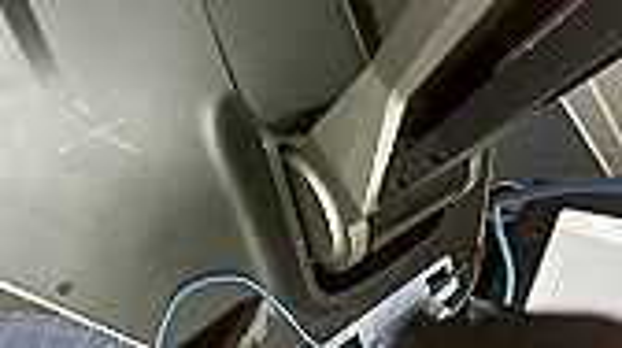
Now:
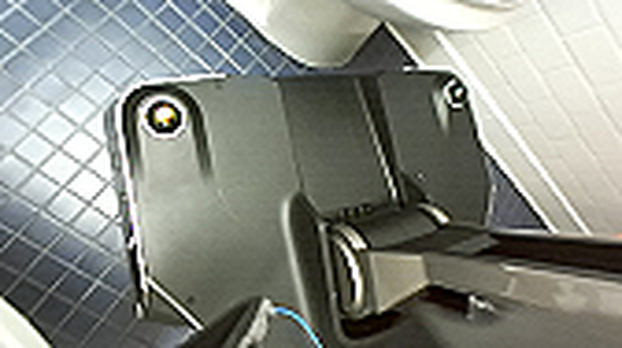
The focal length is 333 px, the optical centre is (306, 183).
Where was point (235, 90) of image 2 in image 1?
out of view
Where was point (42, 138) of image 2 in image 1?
out of view
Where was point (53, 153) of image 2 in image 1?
out of view
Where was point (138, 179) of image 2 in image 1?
out of view
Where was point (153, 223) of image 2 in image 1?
out of view
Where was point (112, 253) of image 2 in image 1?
out of view
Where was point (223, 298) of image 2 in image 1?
[126, 274]
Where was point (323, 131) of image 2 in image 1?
out of view
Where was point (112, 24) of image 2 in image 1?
out of view
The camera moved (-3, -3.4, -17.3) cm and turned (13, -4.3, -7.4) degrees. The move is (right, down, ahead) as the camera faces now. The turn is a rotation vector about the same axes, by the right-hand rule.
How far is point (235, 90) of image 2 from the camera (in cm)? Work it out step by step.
Match in image 1: out of view, so can't triangulate
Estimated depth: about 46.6 cm
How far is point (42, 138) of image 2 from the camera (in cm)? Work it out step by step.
Match in image 1: out of view, so can't triangulate
Estimated depth: about 59.6 cm
